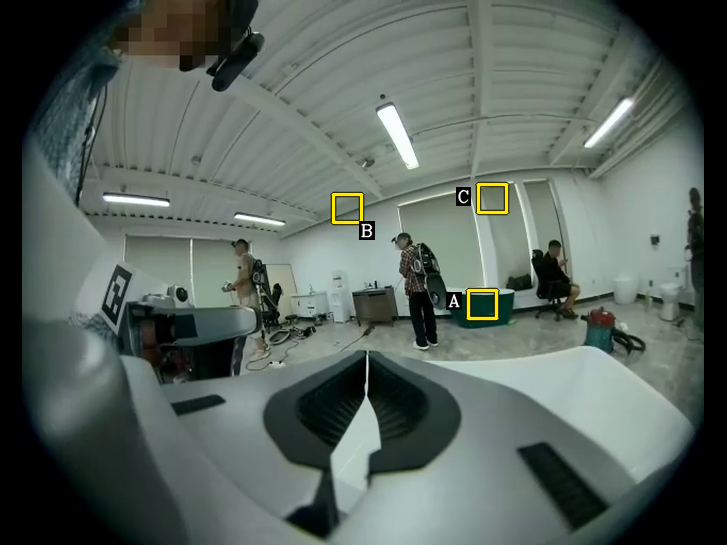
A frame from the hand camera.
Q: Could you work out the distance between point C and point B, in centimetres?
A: 324 cm
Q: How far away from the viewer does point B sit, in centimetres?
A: 382 cm
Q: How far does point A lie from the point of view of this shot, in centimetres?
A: 221 cm
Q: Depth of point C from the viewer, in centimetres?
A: 258 cm
